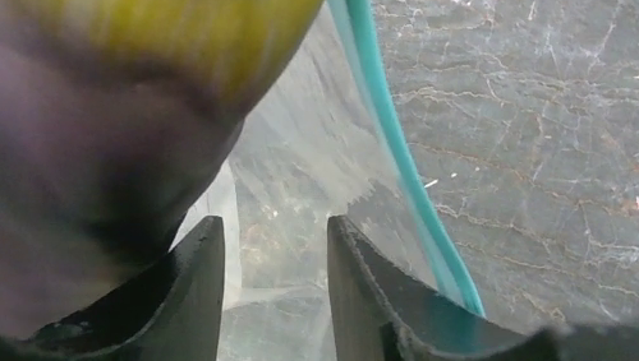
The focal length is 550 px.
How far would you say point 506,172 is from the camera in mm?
303

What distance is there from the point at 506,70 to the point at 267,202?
15.3cm

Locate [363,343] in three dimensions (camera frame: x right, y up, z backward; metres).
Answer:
(0.007, -0.026, -0.090)

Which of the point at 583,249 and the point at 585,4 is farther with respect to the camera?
the point at 585,4

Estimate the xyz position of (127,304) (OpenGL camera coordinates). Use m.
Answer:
(-0.030, -0.019, -0.085)

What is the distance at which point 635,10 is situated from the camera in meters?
0.313

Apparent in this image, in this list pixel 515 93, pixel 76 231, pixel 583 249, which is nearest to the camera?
pixel 76 231

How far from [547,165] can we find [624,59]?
0.073 metres

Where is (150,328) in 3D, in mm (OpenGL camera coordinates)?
(-23, -20, -75)

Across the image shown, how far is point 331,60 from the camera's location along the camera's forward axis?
1.077 feet

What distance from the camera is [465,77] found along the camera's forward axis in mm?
317

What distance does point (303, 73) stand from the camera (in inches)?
12.95

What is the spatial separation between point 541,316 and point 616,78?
0.135 meters

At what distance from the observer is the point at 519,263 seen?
293mm

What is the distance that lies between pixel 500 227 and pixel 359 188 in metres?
0.076

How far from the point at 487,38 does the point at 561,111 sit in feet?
0.189

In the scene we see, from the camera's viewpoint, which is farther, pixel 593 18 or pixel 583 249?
pixel 593 18

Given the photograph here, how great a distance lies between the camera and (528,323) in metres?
0.287

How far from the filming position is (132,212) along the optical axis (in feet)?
0.337

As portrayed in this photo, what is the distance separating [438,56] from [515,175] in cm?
8.0

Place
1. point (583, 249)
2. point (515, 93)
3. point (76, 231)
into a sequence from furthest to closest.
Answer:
point (515, 93) → point (583, 249) → point (76, 231)

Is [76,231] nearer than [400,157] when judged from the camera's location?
Yes

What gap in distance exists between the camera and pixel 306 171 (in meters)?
0.316
